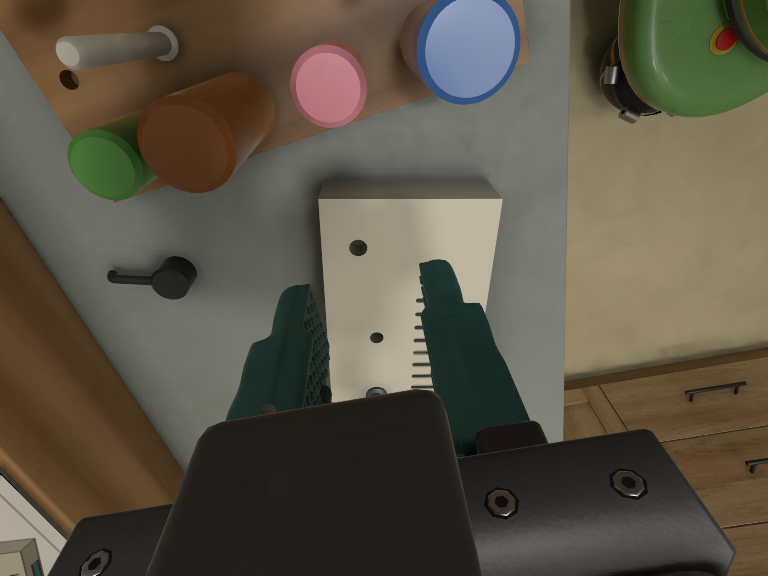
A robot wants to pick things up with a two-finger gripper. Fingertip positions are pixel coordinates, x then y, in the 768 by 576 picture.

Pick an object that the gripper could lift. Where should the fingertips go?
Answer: [[155, 231], [174, 310]]

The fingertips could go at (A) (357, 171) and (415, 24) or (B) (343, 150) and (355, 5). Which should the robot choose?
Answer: B

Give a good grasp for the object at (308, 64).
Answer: [[272, 17], [398, 119]]

